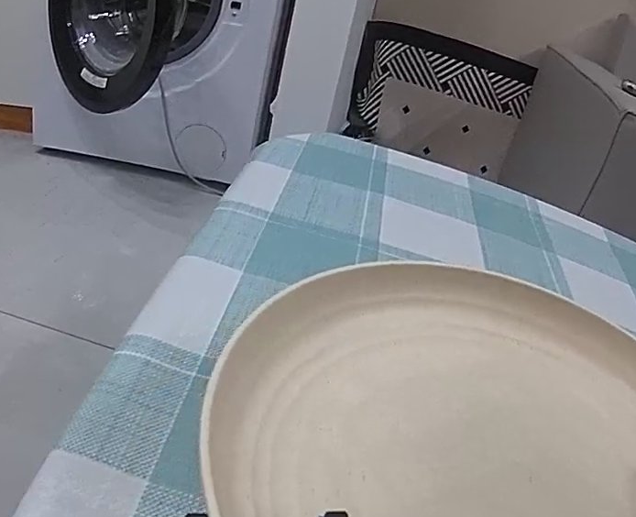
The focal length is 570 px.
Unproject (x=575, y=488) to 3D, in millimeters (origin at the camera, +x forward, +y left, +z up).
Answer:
(166, -90, -73)

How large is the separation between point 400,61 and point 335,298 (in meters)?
1.600

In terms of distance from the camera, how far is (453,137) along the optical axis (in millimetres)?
1748

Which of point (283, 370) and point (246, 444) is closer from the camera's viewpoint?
point (246, 444)

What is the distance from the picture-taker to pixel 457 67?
163.0cm

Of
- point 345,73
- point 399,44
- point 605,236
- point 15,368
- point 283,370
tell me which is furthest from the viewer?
point 399,44

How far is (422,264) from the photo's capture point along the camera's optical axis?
0.726ft

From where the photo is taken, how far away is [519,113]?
1.658 metres

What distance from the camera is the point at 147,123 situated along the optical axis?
129.1 centimetres

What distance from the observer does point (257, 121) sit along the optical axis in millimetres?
1276

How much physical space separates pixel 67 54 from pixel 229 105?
39.8cm

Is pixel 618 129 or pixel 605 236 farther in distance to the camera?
pixel 618 129

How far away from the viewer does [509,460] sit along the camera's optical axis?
171 mm

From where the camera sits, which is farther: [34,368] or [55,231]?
[55,231]

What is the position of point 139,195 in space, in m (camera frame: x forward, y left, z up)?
(1.294, 0.417, 0.160)

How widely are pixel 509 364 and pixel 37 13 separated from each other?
4.895ft

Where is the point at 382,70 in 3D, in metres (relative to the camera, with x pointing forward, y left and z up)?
(1.672, -0.203, 0.589)

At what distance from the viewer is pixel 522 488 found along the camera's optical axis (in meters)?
0.163

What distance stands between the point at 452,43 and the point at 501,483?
1.643m

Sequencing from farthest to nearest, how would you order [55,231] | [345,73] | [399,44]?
[399,44] > [345,73] > [55,231]

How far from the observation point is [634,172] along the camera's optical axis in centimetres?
93.2

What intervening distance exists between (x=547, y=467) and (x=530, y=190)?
1.306 meters

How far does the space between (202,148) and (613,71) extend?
1.167m
